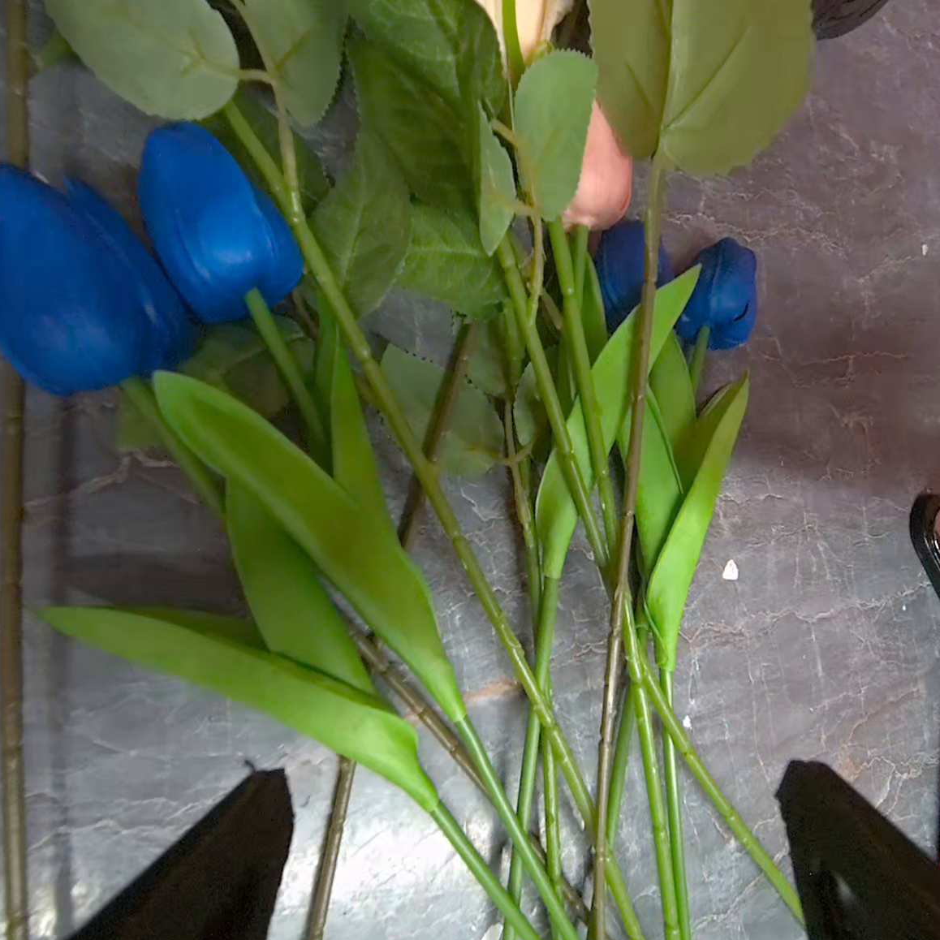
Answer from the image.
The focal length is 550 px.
Suppose we store range-from-camera for the stem at 135,387 and the pale pink rose at 601,200. Which gets the minimum of the two ranges, the pale pink rose at 601,200 or the stem at 135,387?

The stem

To close the gap between the stem at 135,387 and the pale pink rose at 601,200 by moving only the pale pink rose at 601,200, which way should the arm slide it in the image, right or left?

Left

Comparing closeness to the camera, which of these claims is a mistake: the pale pink rose at 601,200 is nearer or the stem at 135,387 is nearer?

The pale pink rose is nearer

Suppose the stem at 135,387 were carried across to the other side of the gripper. Would the gripper then be to the left of it, as the camera sees it?

Yes

Treated as a south-up map, would the stem at 135,387 lie to the north of the pale pink rose at 601,200?

Yes

With left and right reversed by mistake, which of the blue tulip at 86,316 or the pale pink rose at 601,200 would be picked as 'the one on the left'?

The pale pink rose

